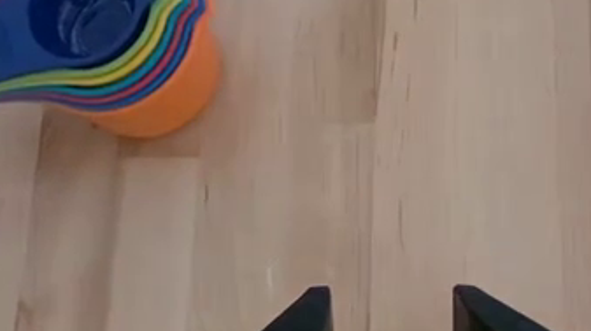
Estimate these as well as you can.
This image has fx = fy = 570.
Compute the left/right, up/down and forward/back components of the move to the measuring cups near (69, 41), in the hand frame. No need to be exact.
Answer:
Should be 0.13 meters to the left, 0.04 meters up and 0.17 meters forward.
